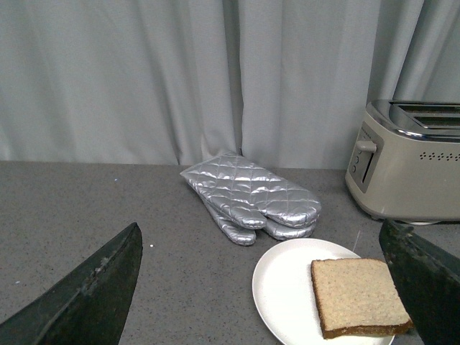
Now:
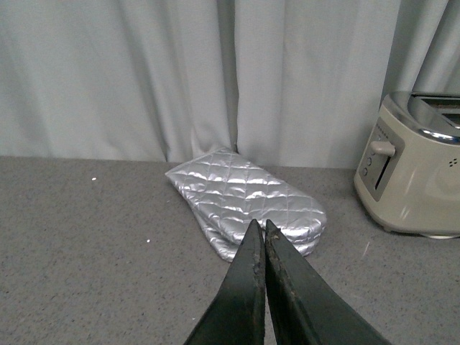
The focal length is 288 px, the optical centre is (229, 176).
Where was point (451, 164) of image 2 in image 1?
[421, 157]
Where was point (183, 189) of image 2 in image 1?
[197, 185]
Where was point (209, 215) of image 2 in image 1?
[221, 206]
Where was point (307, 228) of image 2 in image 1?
[305, 214]
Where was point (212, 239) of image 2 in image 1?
[223, 226]
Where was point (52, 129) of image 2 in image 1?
[78, 137]
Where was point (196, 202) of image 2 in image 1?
[209, 195]
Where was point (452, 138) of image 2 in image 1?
[421, 135]
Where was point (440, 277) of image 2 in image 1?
hidden
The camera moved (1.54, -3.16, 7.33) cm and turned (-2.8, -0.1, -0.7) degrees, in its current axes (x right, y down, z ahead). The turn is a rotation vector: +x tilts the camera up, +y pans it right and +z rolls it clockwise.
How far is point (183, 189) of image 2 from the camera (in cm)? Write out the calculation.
Match in image 1: (197, 185)
Lens distortion: small
Without the rotation = (197, 185) rotated by (2.8, 0.1, 0.7) degrees = (197, 171)
Disparity in y = 171 - 189 = -18 px
Pixels from centre = 171 - 176 = -5 px
Depth = (focal length * move down - pixels from centre * move ahead) / disparity = (288 * (-3.16) - (-5) * 7.33) / (-18) = (-910.08 - (-36.65)) / (-18) = -873.43 / (-18) = 48.5 cm
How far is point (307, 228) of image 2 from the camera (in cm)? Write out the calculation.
Match in image 1: (305, 214)
Lens distortion: small
Without the rotation = (305, 214) rotated by (2.8, 0.1, 0.7) degrees = (305, 201)
Disparity in y = 201 - 228 = -27 px
Pixels from centre = 201 - 176 = 25 px
Depth = (focal length * move down - pixels from centre * move ahead) / disparity = (288 * (-3.16) - 25 * 7.33) / (-27) = (-910.08 - 183.25) / (-27) = -1093.33 / (-27) = 40.5 cm
